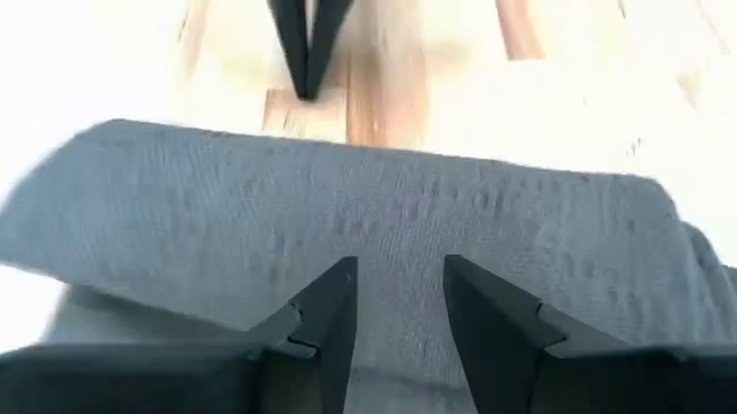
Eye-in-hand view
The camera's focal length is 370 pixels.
Prompt: Report the depth value at the spot at (441, 311). Give it in cm.
Response: The spot at (441, 311) lies at roughly 10.7cm from the camera.

Prompt: State how much farther from the camera the spot at (89, 52) is than the spot at (372, 293). Give it in cm.
Response: The distance from the camera to the spot at (89, 52) minus the distance to the spot at (372, 293) comes out to 10.8cm.

Prompt: Depth-wise, the spot at (124, 236) or the spot at (222, 61): which comes first?
Response: Of the spot at (124, 236) and the spot at (222, 61), the shallower in depth is the spot at (124, 236).

Prompt: Please estimate how far the spot at (211, 304) lies from the spot at (222, 61). Give it in cm.
Response: Going straight from the spot at (211, 304) to the spot at (222, 61) covers 15.2cm.

Prompt: What distance separates the spot at (222, 286) from the camera in cm?
Response: As far as I can tell, the spot at (222, 286) is 11.6cm from the camera.

